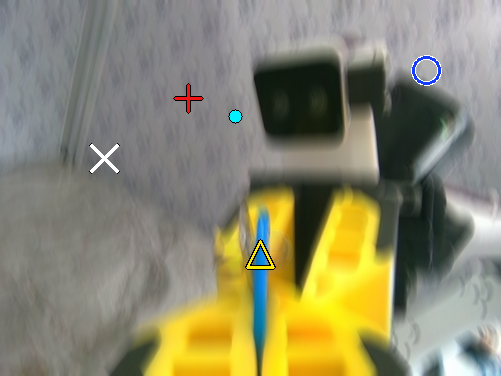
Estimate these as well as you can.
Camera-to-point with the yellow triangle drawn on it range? 66 mm.
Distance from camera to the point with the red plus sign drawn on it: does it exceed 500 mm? Yes.
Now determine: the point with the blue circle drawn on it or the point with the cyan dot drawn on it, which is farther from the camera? The point with the cyan dot drawn on it.
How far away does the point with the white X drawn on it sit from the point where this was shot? 815 mm.
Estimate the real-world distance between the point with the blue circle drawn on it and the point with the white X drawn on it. 781 mm.
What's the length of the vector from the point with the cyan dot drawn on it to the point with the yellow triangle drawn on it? 654 mm.
